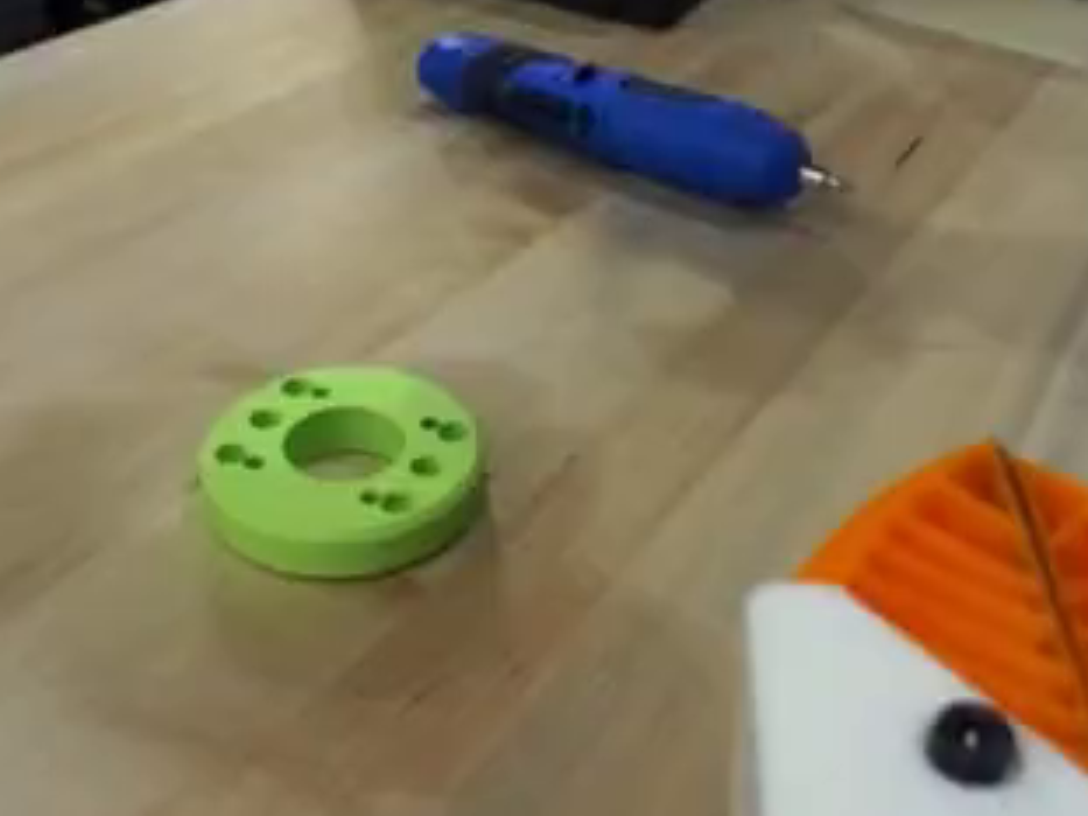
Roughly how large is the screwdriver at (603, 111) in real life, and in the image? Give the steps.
Real size ≈ 21.5 cm
Edges: (422, 51), (824, 185)
Size in pixels = sqrt((824 - 422)^2 + (185 - 51)^2) = 424 px
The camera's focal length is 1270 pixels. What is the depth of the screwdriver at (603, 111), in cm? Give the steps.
Distance from the camera = focal length * real size / size in pixels = 1270 * 21.5 / 424 = 64.4 cm
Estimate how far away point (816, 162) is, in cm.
66.6
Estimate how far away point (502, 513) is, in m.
0.424
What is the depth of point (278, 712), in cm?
35.0
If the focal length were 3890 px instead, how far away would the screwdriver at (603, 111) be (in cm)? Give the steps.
Distance from the camera = focal length * real size / size in pixels = 3890 * 21.5 / 424 = 197.3 cm
